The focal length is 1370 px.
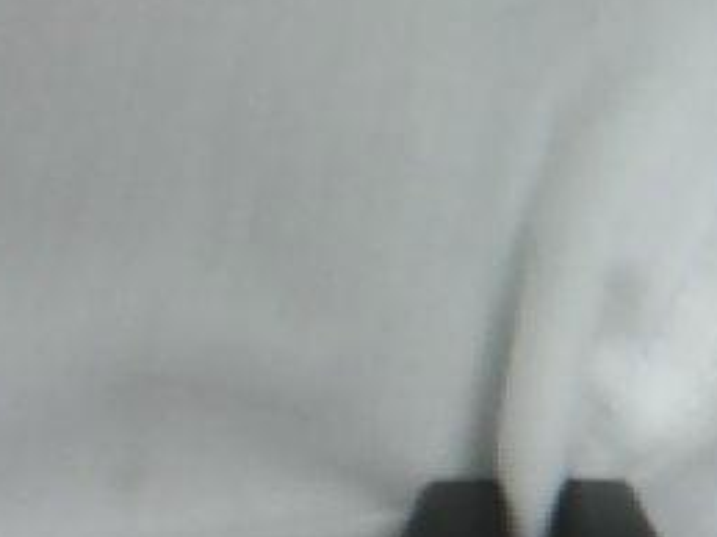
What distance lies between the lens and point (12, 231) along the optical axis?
13.6cm

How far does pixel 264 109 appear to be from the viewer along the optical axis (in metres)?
0.134

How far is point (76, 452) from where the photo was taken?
135 mm

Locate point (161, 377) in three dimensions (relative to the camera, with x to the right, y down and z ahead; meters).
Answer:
(-0.019, 0.010, 0.135)

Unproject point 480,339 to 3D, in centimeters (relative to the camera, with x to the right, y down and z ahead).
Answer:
(1.2, 0.7, 13.3)

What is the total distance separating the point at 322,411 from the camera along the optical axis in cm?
13.4

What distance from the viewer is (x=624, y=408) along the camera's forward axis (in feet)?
0.427

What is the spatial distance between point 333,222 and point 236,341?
0.015 meters

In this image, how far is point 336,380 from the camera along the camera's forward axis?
133 mm

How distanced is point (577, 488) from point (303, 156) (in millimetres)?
43

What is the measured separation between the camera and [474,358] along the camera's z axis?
0.436 ft

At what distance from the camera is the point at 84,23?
13.6 centimetres

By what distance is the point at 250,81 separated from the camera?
135 millimetres

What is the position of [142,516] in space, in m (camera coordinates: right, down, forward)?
(-0.020, 0.023, 0.135)
